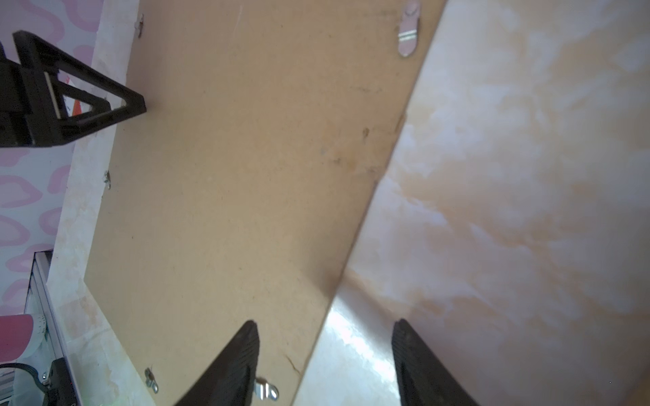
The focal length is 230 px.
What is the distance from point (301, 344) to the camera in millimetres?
125

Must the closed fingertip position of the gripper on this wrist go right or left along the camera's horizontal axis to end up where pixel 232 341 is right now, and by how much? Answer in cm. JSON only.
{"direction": "left", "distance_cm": 3.1}

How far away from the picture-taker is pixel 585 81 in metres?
0.074

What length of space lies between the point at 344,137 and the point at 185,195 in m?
0.144

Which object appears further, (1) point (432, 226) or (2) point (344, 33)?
(2) point (344, 33)

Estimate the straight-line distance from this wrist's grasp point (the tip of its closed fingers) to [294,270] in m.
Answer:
0.040

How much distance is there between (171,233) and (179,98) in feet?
0.355

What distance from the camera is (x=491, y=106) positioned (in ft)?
0.283

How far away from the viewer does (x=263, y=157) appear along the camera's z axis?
142 millimetres

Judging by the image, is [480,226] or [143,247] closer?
[480,226]

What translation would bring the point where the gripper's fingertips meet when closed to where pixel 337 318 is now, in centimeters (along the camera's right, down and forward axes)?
(0.8, 0.4, 2.1)

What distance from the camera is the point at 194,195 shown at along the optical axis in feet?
0.584

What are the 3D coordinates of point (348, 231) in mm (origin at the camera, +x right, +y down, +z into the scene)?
(13, 13, 113)

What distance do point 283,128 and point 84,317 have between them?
370 mm

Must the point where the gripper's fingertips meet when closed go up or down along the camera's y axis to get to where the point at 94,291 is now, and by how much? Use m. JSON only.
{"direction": "down", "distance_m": 0.050}

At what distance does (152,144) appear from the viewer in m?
0.216

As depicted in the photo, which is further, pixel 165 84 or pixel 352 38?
pixel 165 84

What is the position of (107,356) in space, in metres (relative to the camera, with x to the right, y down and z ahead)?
(-0.241, 0.160, 0.253)

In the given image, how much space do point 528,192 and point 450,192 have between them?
0.024 m

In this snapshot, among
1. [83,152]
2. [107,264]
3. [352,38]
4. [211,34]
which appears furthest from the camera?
[83,152]

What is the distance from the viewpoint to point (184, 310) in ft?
0.592

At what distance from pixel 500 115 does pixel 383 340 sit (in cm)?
9.9

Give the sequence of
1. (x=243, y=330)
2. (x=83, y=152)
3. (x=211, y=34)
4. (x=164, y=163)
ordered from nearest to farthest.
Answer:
1. (x=243, y=330)
2. (x=211, y=34)
3. (x=164, y=163)
4. (x=83, y=152)

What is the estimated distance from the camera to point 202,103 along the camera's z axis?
0.177 metres

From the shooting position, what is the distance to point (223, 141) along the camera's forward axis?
16.2cm

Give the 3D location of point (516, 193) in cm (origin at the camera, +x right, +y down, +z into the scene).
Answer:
(7.0, -0.4, 8.2)

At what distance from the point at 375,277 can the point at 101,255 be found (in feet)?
1.098
